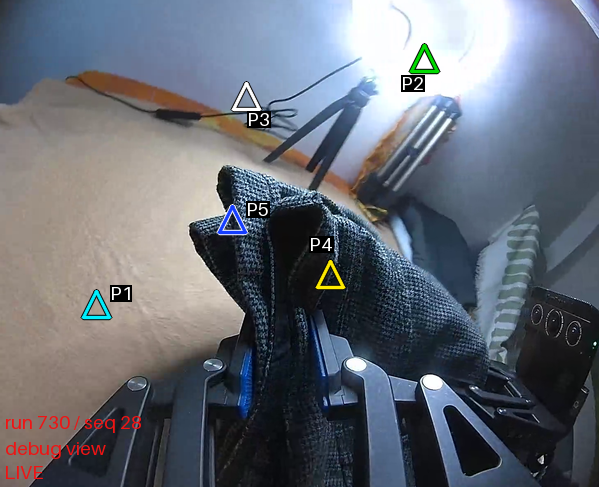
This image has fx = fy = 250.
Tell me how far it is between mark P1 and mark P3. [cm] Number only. 41.8
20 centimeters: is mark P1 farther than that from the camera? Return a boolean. false
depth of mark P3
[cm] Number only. 40.3
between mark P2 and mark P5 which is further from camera mark P2
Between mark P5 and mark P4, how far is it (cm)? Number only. 5.0
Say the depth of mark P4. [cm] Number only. 11.4
